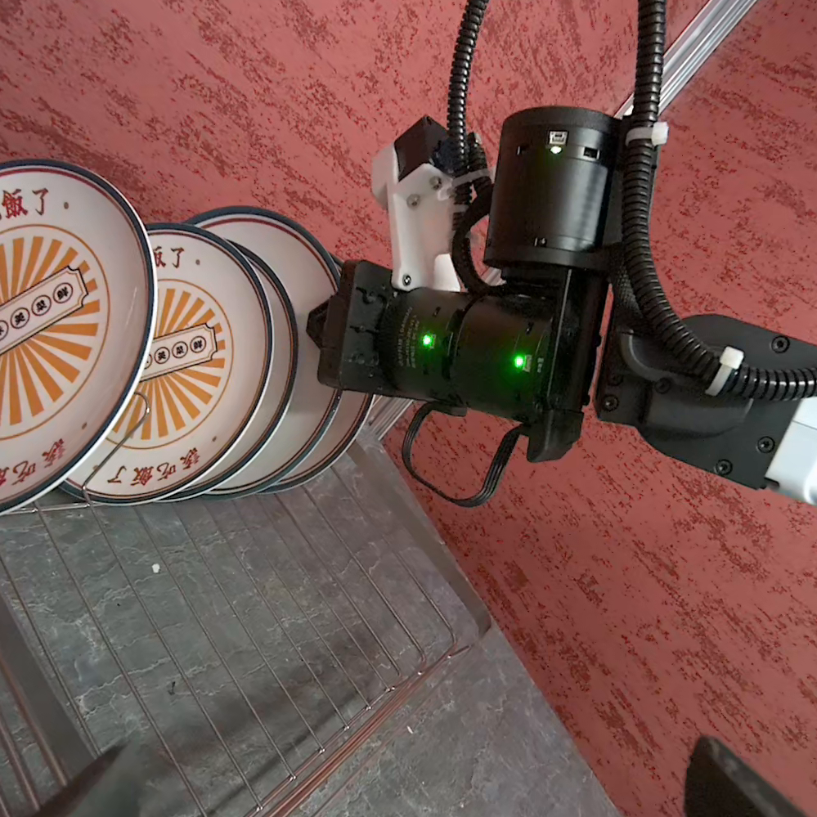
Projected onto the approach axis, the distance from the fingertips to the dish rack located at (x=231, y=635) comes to 23.4 centimeters.
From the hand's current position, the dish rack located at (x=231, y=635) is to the left.
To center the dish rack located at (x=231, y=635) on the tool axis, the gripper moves 12.4 centimeters to the left and 19.0 centimeters down.
